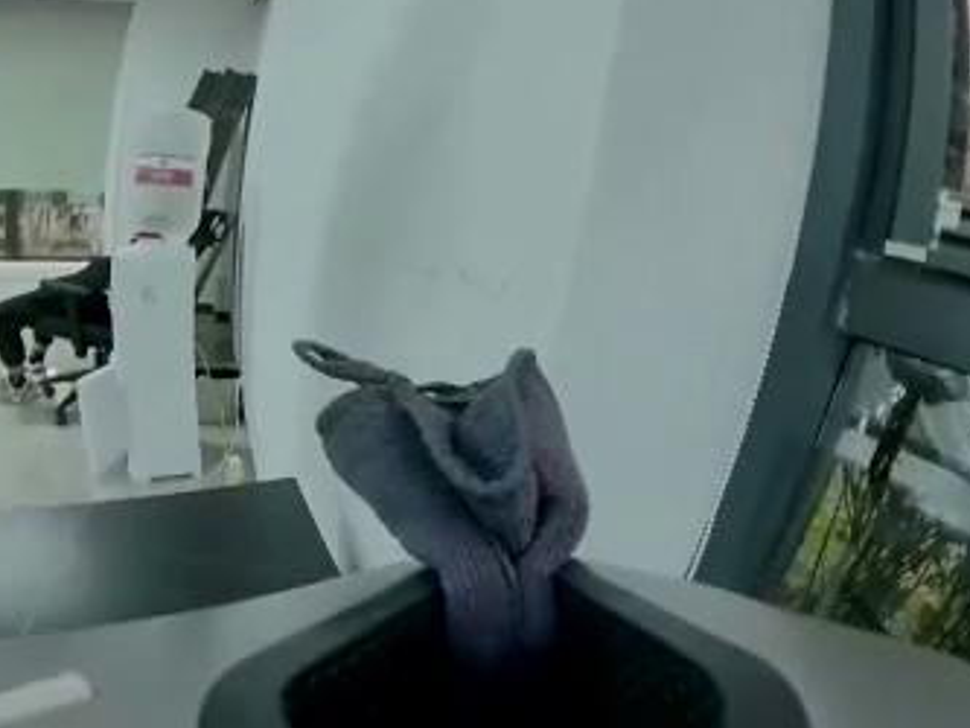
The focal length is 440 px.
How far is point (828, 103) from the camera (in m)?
0.261
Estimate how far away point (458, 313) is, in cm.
24.4
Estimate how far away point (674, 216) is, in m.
0.194
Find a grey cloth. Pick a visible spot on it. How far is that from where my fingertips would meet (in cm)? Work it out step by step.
Where the fingertips would meet: pixel (488, 552), depth ≈ 10.7 cm
Grey cloth: pixel (470, 476), depth ≈ 9.6 cm
Ahead = object depth - fingertip depth = 9.6 - 10.7 = -1.1 cm
Right of the fingertips ≈ -0.3 cm
Down from the fingertips ≈ -2.4 cm
Distance = √(ahead² + right² + down²) = √((-1.1)² + (-0.3)² + (-2.4)²) = 2.7 cm
